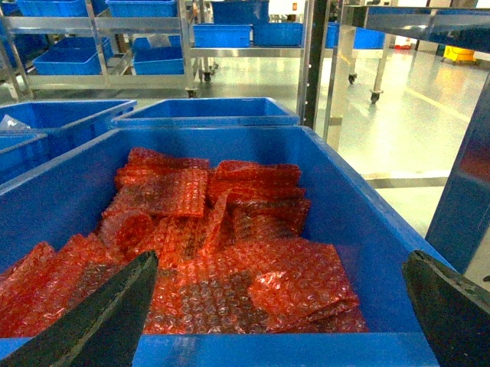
Query: The bubble-wrap crate located at (359, 206) right of the gripper?
Result: Yes.
Query: What's the depth of the bubble-wrap crate located at (359, 206) in this frame (centimetres)? No need to be exact.
Result: 27 centimeters.
